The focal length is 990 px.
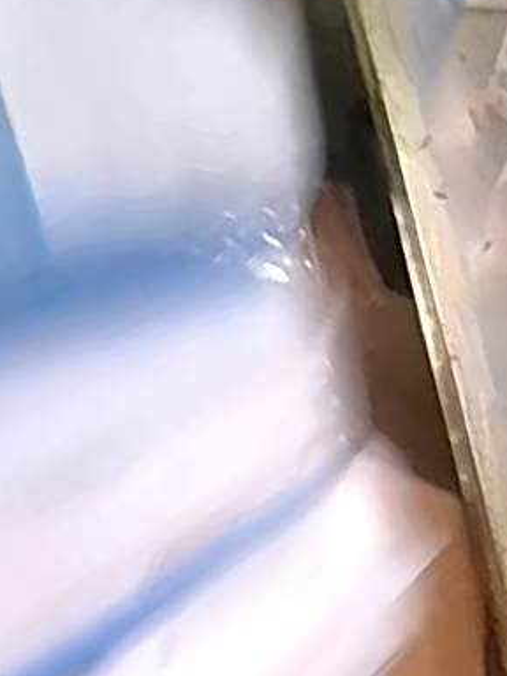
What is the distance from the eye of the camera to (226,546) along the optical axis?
0.923ft

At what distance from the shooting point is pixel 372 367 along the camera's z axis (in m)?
1.237

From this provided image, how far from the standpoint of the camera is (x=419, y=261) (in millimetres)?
678

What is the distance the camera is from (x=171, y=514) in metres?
0.263

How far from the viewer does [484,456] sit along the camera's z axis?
1.896ft

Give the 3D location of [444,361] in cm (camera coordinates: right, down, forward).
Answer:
(12.2, 1.6, 62.5)

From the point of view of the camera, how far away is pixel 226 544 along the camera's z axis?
0.923ft

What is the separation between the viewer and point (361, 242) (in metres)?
1.415

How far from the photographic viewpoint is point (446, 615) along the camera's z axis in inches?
21.94

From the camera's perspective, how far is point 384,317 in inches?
51.80

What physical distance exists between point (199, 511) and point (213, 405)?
0.034m

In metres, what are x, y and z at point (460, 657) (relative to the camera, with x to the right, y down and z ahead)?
(0.118, 0.182, 0.552)

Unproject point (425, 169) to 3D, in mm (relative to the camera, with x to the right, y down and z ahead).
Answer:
(123, -120, 708)
